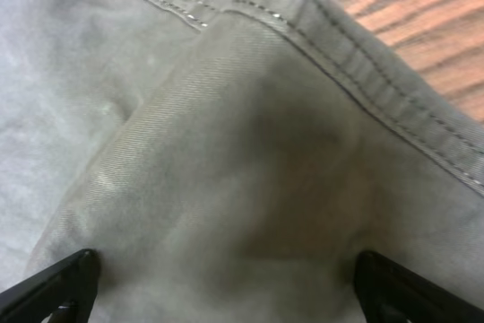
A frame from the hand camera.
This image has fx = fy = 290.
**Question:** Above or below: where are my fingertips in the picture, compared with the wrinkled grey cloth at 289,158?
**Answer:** below

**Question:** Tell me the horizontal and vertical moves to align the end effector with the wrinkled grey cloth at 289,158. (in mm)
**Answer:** right by 21; up by 31

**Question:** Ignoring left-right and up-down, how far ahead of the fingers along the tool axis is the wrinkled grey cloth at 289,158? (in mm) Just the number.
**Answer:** 18

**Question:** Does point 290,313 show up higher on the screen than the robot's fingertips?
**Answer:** no

